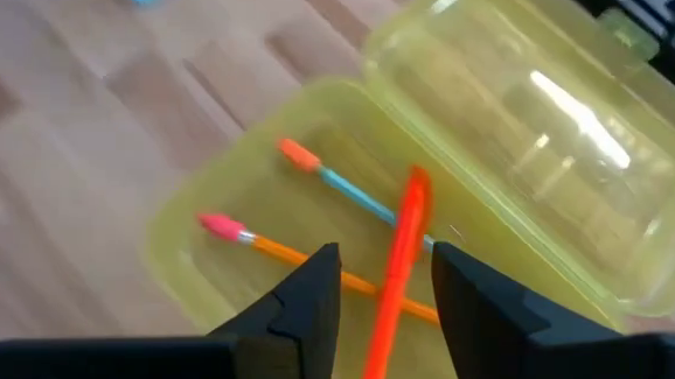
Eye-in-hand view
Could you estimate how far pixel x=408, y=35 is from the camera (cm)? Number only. 25.0
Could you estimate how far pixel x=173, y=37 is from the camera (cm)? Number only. 25.0
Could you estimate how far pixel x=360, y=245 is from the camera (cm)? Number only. 22.0
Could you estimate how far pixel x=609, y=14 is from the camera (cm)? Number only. 23.2
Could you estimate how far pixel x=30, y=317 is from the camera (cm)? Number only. 21.2
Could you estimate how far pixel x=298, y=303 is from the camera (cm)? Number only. 6.9
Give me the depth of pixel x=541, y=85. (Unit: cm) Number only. 24.2
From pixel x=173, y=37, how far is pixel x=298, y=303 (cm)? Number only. 23.8
